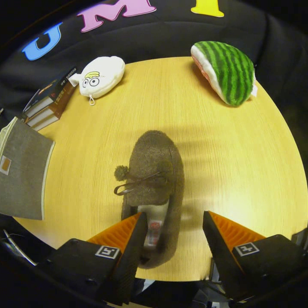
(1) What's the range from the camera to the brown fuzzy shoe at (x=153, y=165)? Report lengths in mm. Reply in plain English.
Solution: Maybe 187 millimeters.
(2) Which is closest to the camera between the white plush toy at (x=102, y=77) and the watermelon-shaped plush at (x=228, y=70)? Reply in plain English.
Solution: The closer one is the watermelon-shaped plush.
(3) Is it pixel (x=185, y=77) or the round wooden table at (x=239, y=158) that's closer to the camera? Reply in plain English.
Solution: Going with the round wooden table at (x=239, y=158).
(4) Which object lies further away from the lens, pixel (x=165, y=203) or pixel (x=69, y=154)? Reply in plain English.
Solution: It would be pixel (x=69, y=154).
